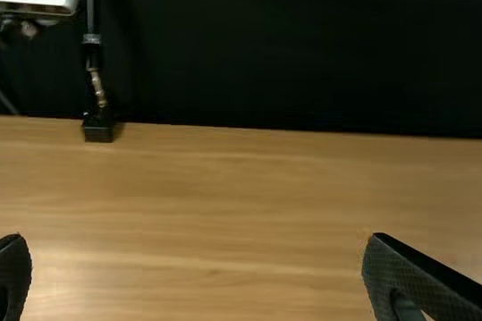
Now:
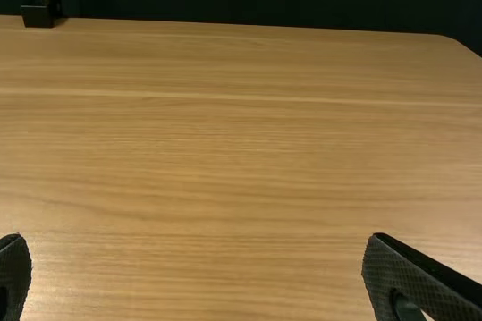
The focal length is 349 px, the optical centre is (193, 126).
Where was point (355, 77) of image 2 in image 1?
[425, 231]
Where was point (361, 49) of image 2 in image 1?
[433, 177]
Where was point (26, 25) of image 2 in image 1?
[86, 139]
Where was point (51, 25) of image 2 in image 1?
[110, 139]
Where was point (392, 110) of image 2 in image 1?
hidden
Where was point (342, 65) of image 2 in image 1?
[411, 209]
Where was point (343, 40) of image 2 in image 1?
[413, 159]
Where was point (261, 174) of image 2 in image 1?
out of view
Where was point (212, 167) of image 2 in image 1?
out of view
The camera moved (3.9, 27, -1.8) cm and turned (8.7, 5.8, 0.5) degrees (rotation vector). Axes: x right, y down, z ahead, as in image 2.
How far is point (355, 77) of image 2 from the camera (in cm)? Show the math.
Match in image 1: (425, 231)
Lens distortion: small
Without the rotation = (425, 231) rotated by (-8.7, -5.8, -0.5) degrees = (390, 282)
Disparity in y = 282 - 77 = 205 px
Pixels from centre = 282 - 126 = 156 px
Depth = (focal length * move down - pixels from centre * move ahead) / disparity = (349 * 27 - 156 * (-1.8)) / 205 = (9423 - (-280.8)) / 205 = 9703.8 / 205 = 47.3 cm
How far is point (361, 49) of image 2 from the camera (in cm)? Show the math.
Match in image 1: (433, 177)
Lens distortion: small
Without the rotation = (433, 177) rotated by (-8.7, -5.8, -0.5) degrees = (392, 226)
Disparity in y = 226 - 49 = 177 px
Pixels from centre = 226 - 126 = 100 px
Depth = (focal length * move down - pixels from centre * move ahead) / disparity = (349 * 27 - 100 * (-1.8)) / 177 = (9423 - (-180)) / 177 = 9603 / 177 = 54.3 cm
